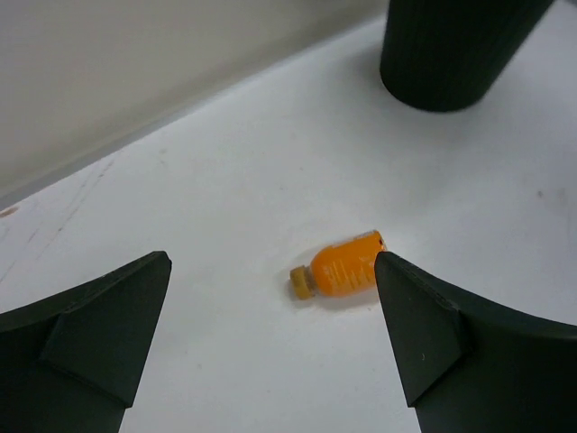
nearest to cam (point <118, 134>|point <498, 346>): Point <498, 346>
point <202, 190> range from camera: 52.5 centimeters
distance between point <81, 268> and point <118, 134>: 23.0 centimeters
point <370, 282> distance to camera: 40.7 centimeters
